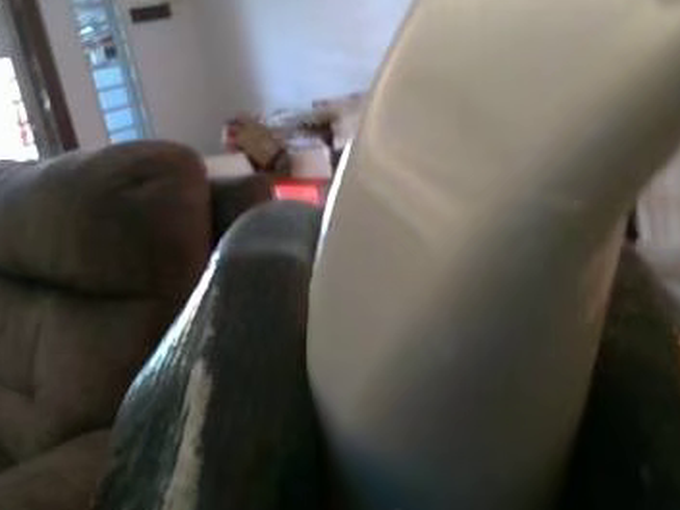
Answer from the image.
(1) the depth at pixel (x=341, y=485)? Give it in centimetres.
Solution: 6.3 centimetres
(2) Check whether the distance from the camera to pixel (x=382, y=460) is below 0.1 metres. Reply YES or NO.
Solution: YES
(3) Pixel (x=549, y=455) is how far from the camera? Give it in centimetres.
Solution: 6.2 centimetres
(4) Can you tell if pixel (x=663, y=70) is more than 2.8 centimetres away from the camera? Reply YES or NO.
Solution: YES
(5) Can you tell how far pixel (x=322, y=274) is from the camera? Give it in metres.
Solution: 0.061 metres
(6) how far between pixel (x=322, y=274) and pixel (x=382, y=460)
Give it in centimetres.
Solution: 1.5 centimetres
